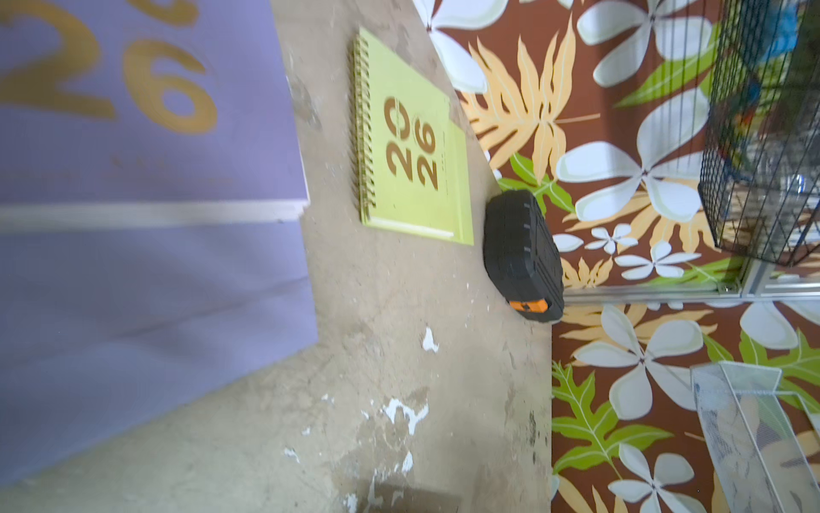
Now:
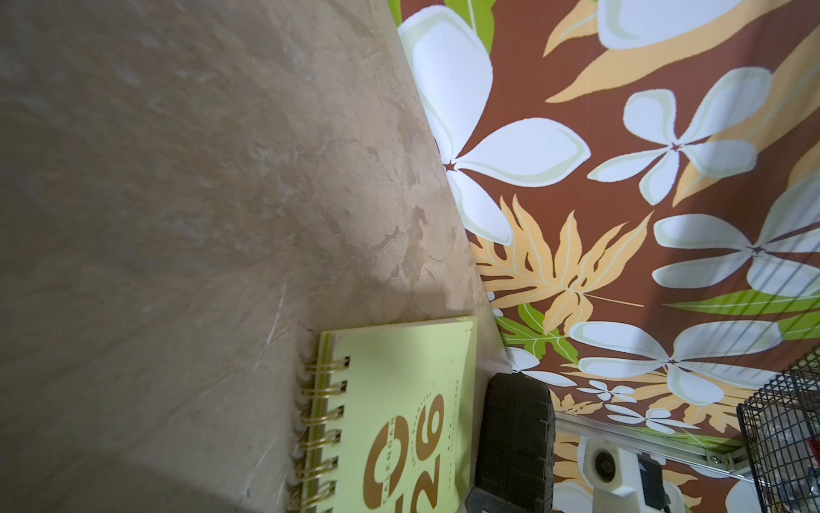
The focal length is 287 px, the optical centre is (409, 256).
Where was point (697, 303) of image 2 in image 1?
[636, 94]
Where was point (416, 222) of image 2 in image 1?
[403, 33]
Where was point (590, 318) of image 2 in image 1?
[566, 149]
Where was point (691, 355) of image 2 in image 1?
[655, 157]
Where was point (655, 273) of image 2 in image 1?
[595, 75]
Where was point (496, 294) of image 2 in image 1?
[490, 152]
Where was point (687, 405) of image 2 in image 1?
[678, 227]
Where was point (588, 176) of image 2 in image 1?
[520, 1]
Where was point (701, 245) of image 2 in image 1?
[614, 31]
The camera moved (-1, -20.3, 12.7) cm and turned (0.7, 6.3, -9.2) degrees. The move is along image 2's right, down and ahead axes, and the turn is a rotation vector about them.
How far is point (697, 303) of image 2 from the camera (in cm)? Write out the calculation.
Match in image 1: (636, 94)
Lens distortion: small, but non-square pixels can throw off triangulation
Estimated depth ≈ 30.5 cm
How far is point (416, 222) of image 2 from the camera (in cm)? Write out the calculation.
Match in image 1: (403, 33)
Lens distortion: small, but non-square pixels can throw off triangulation
Estimated depth ≈ 18.6 cm
